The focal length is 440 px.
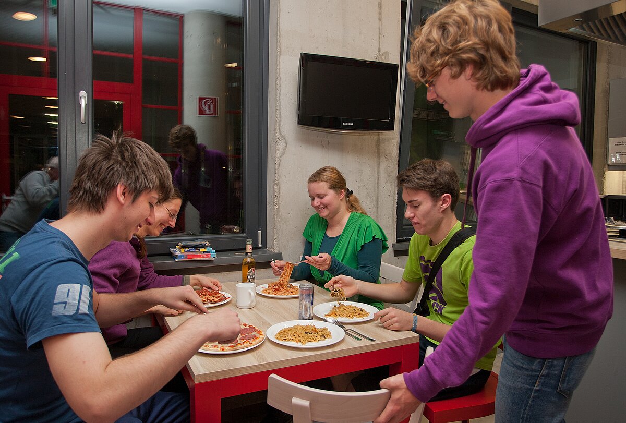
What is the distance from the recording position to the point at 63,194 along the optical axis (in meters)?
2.65

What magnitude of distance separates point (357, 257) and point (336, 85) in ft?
4.30

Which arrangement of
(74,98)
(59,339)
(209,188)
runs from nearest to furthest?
(59,339) < (74,98) < (209,188)

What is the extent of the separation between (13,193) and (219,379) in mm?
2024

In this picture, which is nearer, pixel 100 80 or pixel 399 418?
pixel 399 418

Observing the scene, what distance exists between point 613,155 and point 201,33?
14.6ft

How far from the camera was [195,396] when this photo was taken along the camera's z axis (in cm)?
133

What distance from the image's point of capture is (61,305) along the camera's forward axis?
38.2 inches

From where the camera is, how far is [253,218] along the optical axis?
3.26 metres

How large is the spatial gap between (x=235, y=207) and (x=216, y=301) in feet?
4.12

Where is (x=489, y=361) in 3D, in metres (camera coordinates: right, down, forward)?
(0.74, 0.62, 1.82)

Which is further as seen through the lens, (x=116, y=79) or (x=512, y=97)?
(x=116, y=79)

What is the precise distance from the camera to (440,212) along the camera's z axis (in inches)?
80.2

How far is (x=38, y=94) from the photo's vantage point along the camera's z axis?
2.61m

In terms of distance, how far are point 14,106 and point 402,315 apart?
247cm

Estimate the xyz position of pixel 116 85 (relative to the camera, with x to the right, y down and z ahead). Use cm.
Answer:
(-127, -81, 282)

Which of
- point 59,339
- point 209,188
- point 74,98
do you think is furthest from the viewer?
point 209,188

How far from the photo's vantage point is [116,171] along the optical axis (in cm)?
120

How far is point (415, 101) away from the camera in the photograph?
3.88 m

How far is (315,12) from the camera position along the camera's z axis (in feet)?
10.5

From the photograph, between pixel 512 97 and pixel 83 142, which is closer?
pixel 512 97

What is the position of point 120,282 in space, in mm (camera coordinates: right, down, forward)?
(-966, 357, 2201)

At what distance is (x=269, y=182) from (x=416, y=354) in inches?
73.7
